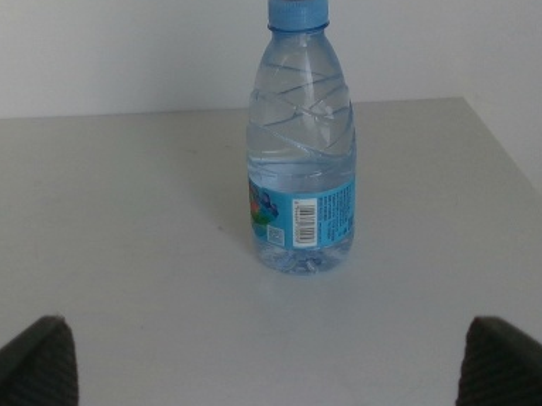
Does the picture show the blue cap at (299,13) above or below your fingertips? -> Above
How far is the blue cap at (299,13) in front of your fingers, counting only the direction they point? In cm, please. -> 23.2
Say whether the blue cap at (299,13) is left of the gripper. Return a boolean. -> False
